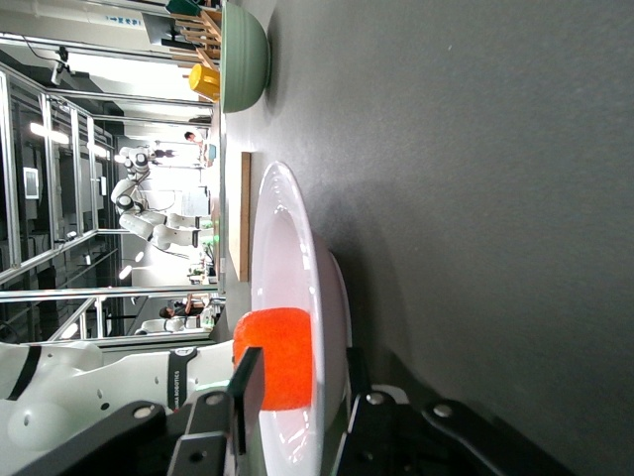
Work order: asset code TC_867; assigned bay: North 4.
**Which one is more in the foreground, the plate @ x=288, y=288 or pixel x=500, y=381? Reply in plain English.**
Pixel x=500, y=381 is nearer the lens.

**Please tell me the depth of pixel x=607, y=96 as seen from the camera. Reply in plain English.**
Somewhere near 7.8 centimetres.

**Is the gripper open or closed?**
Open, with fingers apart

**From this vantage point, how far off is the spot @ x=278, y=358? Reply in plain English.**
I'd estimate 21.8 centimetres.

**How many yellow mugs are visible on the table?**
There is one yellow mug visible on the table.

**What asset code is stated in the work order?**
The asset code stated in the work order is TC_867.

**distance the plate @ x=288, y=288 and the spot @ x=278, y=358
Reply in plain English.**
Approximately 8.9 centimetres.

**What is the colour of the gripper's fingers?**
The gripper's fingers are black.

